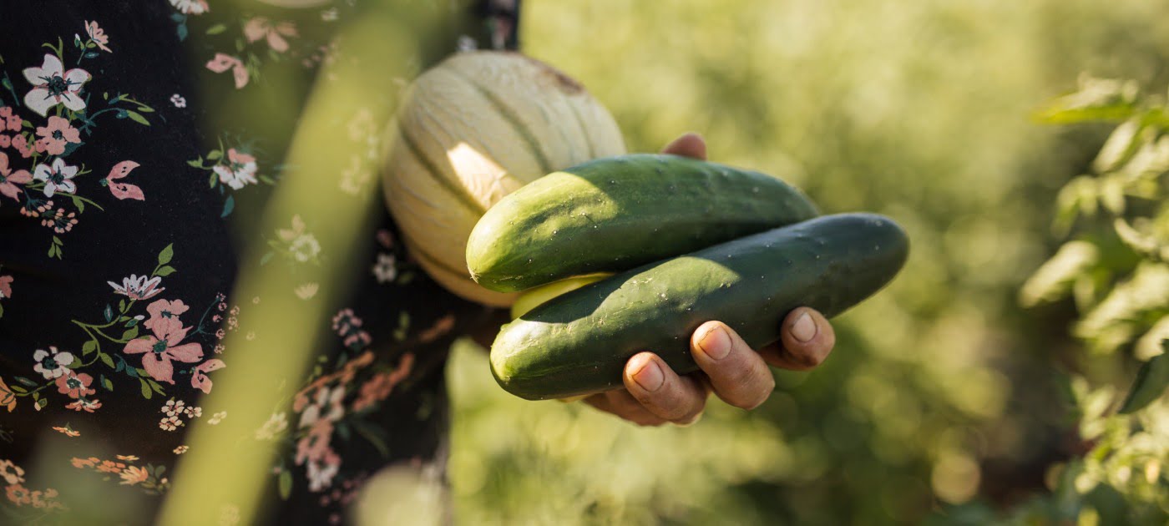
[INFO] lens-to-dark green cucumber @ [695, 298] distance: 383mm
[INFO] the dark green cucumber @ [695, 298] width across: 48mm
[INFO] the dark green cucumber @ [695, 298] length estimate: 184mm
